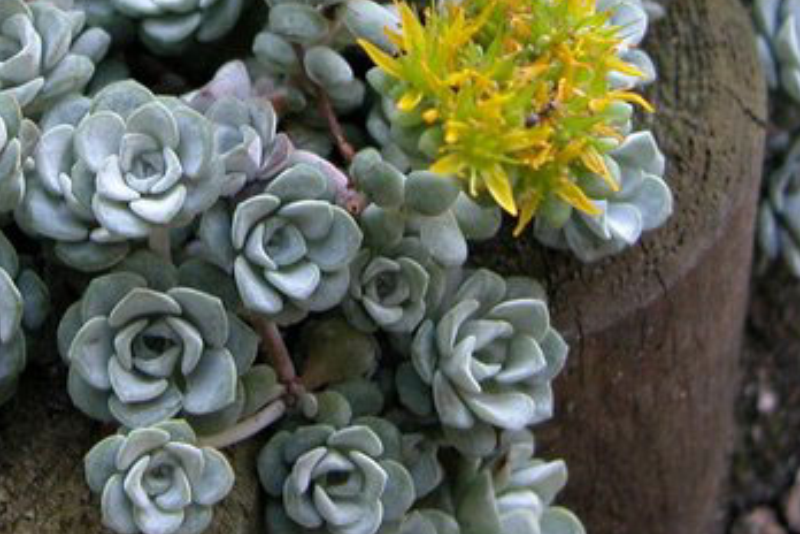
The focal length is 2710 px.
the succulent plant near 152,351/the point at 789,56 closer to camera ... the succulent plant near 152,351
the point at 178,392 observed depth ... 0.322m
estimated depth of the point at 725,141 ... 0.369m
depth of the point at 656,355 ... 0.368m
